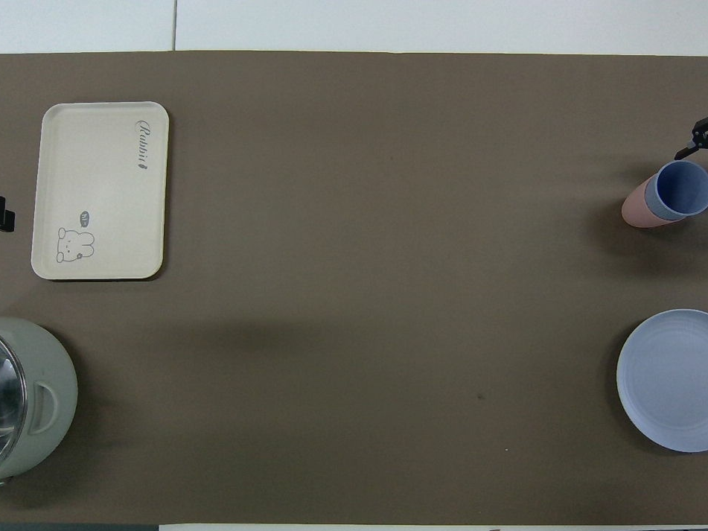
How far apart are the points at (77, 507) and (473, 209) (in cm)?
80.3
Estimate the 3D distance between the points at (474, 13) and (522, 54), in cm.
11.6
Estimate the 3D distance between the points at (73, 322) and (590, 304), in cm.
86.0
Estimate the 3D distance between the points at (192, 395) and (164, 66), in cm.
56.9
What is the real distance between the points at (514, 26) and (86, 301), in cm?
87.8
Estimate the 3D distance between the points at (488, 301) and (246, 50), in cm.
61.0
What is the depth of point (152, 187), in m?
0.869
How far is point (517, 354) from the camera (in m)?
0.846
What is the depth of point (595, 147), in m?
0.884
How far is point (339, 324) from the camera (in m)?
0.848
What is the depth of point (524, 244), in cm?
86.7
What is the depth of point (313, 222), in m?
0.868
